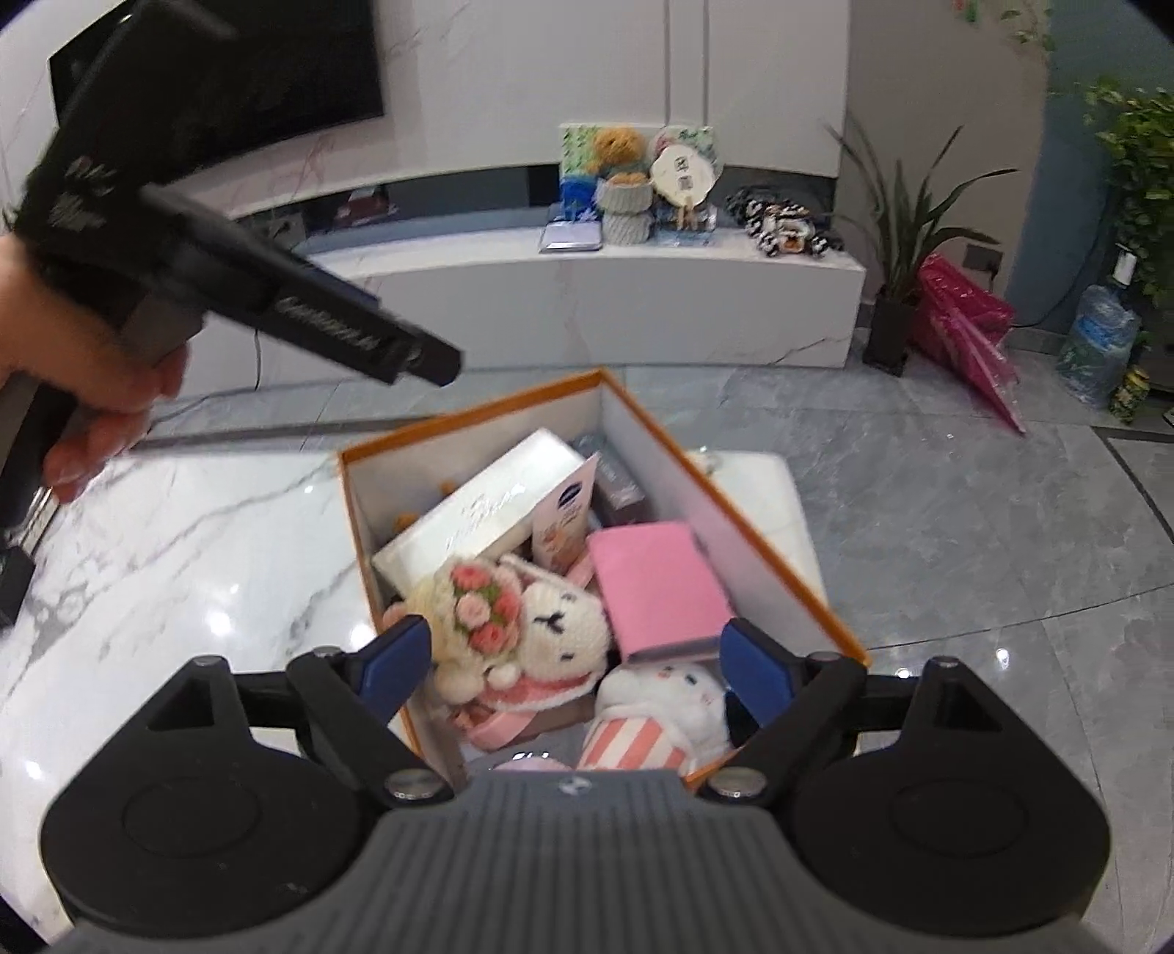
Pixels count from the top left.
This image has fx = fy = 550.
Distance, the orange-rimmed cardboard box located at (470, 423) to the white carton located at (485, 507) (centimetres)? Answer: approx 7.1 centimetres
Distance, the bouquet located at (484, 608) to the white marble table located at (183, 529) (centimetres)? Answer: approx 42.0 centimetres
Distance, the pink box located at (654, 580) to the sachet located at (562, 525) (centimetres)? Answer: approx 7.4 centimetres
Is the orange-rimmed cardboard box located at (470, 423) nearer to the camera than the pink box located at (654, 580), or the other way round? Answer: The pink box.
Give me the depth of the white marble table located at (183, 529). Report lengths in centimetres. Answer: Estimated at 47.1 centimetres.
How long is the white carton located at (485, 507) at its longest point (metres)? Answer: I'd say 0.154 metres.
